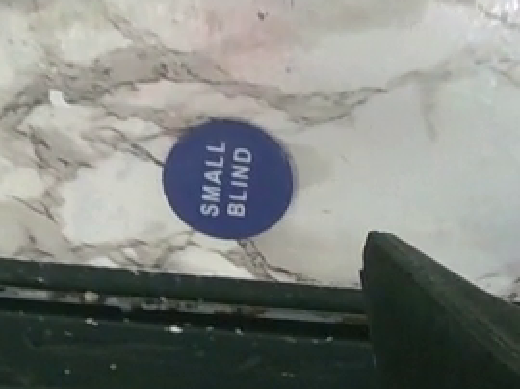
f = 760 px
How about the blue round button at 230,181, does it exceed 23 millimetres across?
Yes

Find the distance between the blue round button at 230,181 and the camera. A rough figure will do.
Approx. 11 inches

